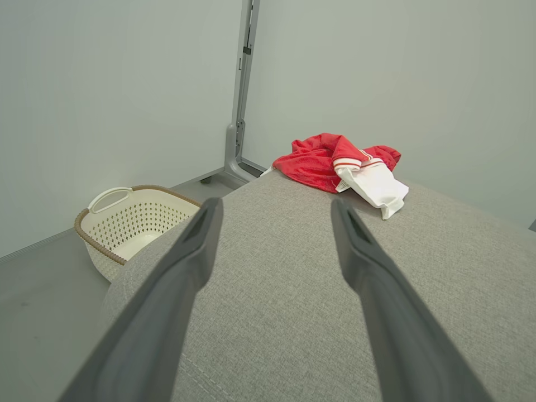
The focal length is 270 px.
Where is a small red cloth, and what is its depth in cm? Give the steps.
Location: (304, 165)
Edges: (328, 191), (342, 135)
Apparent size = sqrt((342 - 328)**2 + (191 - 135)**2) = 58 px
Real size ~ 9.0 cm
Depth = focal length * real size / apparent size = 270 * 9.0 / 58 = 41.9 cm
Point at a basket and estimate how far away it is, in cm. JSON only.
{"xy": [120, 226], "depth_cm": 73.0}
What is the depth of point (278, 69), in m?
0.927
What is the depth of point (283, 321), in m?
0.239
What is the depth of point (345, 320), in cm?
24.3
